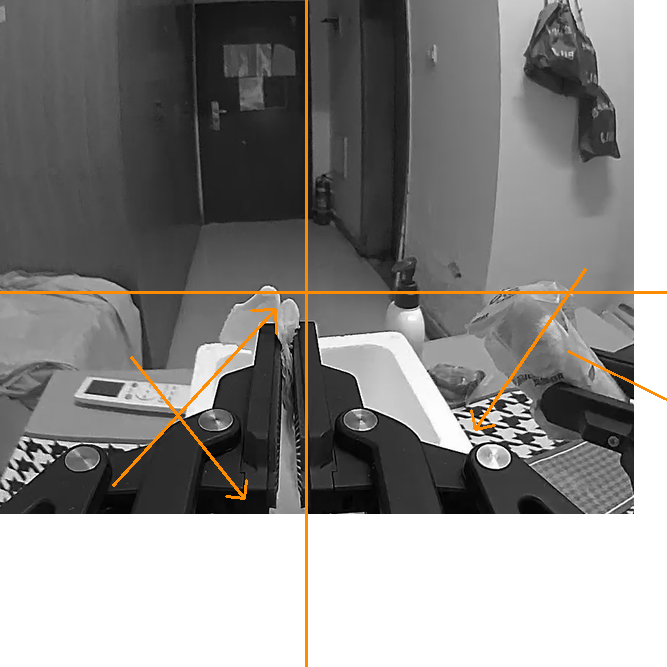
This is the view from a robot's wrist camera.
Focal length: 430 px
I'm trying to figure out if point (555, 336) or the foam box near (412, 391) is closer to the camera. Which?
point (555, 336)
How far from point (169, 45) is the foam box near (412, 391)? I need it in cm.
238
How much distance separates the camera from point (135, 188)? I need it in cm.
143
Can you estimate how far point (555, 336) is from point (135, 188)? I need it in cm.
151
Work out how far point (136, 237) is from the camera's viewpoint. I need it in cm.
144
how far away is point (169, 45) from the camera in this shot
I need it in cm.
210
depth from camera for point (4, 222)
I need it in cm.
123
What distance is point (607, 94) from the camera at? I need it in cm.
136
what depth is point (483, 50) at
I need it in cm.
135
